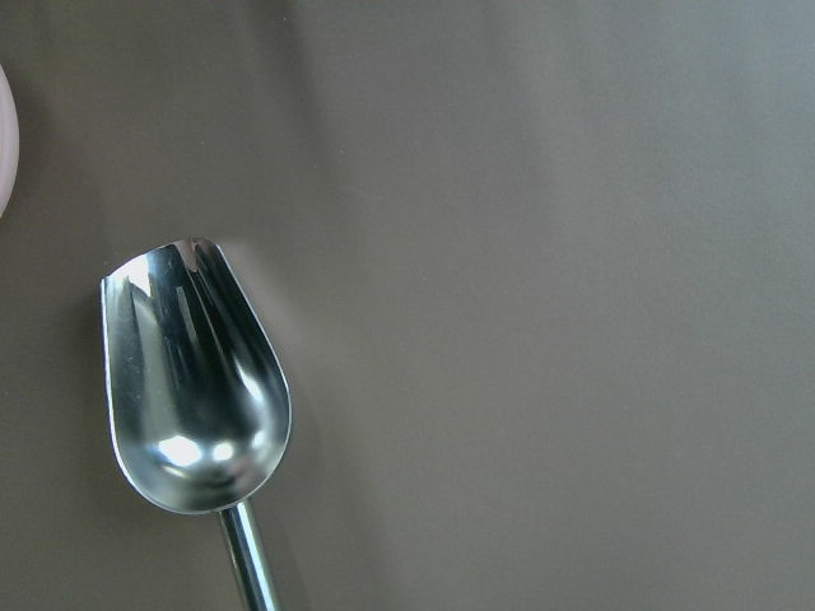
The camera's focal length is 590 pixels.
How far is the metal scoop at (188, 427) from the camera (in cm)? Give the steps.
Real size ≈ 10.1 cm
Edges: (109, 433), (291, 420)
Size in the image = √((291 - 109)² + (433 - 420)²) = 182 px
Depth = focal length × real size / size in the image = 590 × 10.1 / 182 = 32.7 cm
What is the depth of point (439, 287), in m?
0.350
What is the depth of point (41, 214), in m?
0.350
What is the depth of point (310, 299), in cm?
35.2
